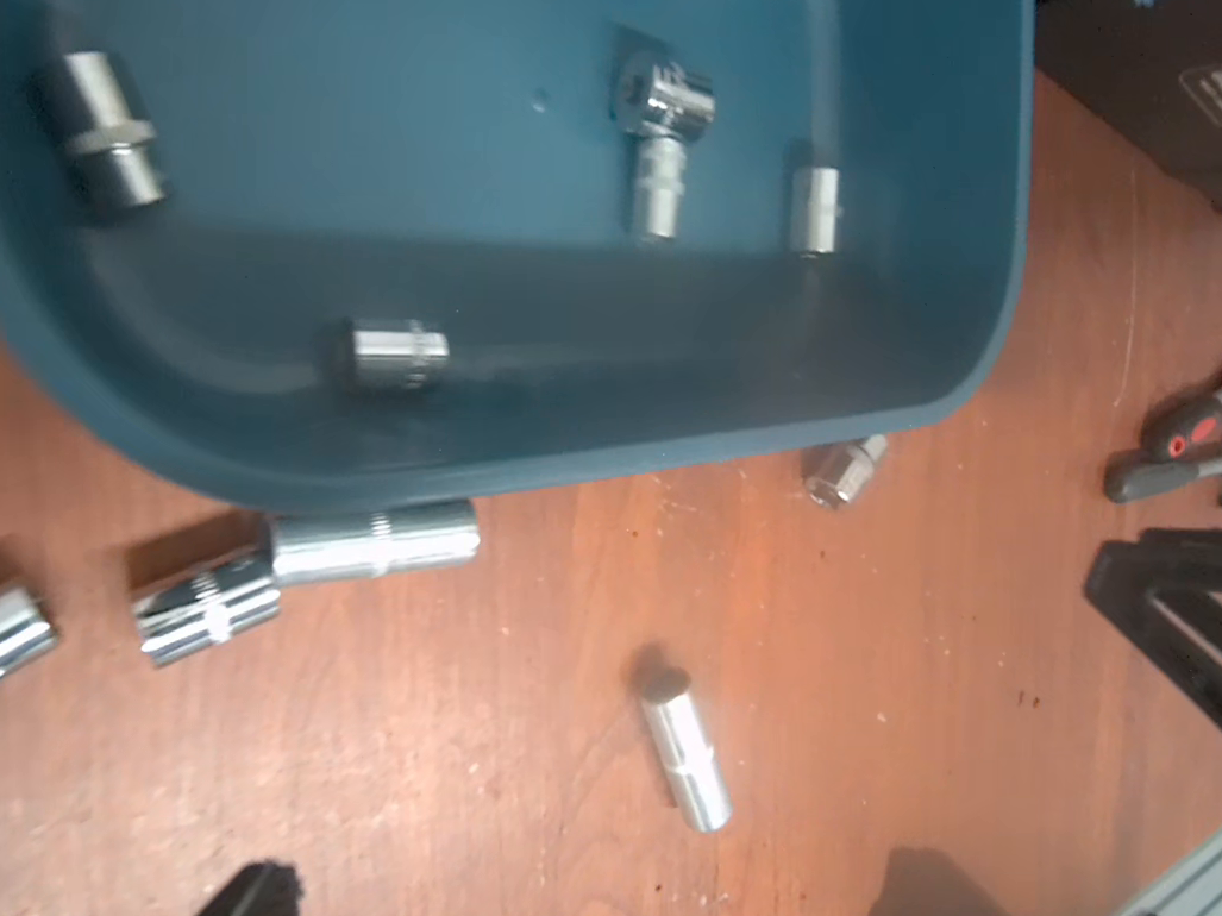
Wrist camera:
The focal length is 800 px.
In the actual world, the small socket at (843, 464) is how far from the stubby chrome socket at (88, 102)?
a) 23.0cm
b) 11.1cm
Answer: a
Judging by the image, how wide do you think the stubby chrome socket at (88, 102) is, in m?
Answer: 0.016m
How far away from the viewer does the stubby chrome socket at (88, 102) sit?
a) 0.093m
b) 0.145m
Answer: b
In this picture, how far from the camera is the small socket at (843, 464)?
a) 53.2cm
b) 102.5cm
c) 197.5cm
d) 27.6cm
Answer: d
